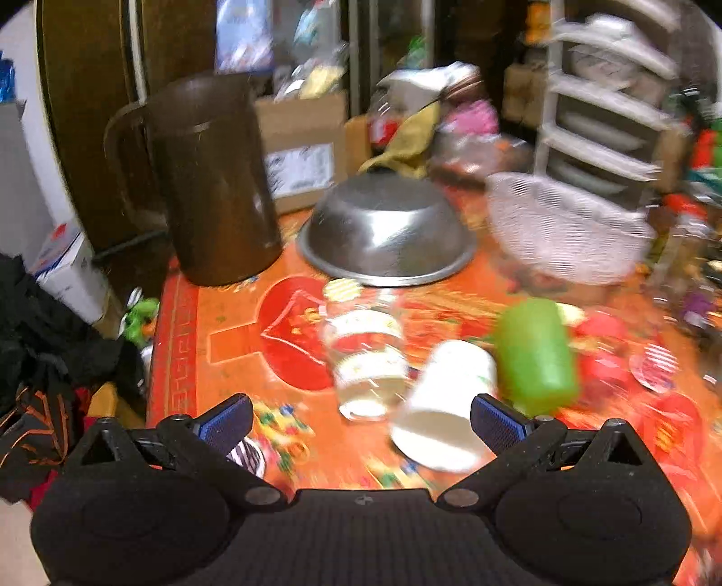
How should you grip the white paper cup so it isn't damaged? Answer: Gently, without squeezing hard
Depth to the green cup at (535, 356), please. (Unit: millimeters) Leave out the unit. Answer: 235
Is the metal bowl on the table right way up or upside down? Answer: Upside down
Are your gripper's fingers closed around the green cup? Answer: No
